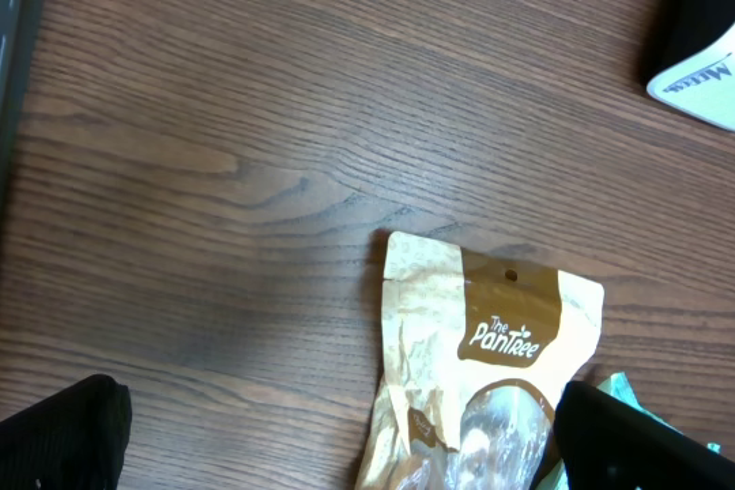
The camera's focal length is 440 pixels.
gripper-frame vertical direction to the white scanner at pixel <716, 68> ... up
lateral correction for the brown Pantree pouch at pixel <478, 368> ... right
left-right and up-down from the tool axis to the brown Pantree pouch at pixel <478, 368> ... right 7.8cm / down 9.3cm
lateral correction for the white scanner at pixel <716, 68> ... right
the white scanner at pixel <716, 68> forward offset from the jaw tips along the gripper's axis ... 17.8cm
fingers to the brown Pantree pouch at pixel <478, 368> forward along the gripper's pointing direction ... 11.6cm
